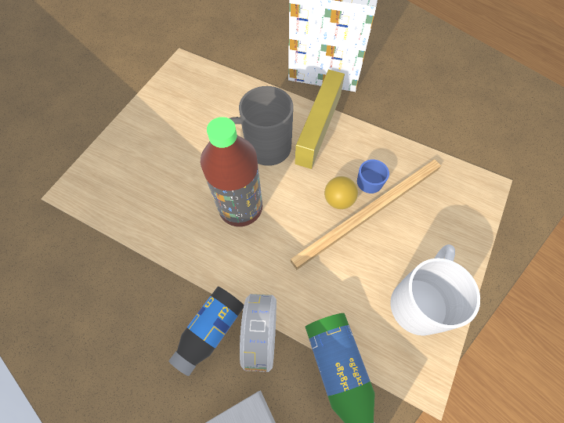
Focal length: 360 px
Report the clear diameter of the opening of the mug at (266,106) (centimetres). 6.9 cm.
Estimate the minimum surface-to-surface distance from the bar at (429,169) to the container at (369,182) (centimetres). 1.1 cm.
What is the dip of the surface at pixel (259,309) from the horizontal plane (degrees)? 26°.
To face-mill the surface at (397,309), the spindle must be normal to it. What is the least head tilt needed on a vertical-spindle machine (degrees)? 88°.
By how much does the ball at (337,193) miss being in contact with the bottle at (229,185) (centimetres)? 9.1 cm.
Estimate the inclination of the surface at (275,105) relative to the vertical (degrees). 0°.
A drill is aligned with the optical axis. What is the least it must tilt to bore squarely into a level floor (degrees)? 25°.
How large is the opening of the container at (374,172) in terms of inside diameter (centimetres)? 3.9 cm.
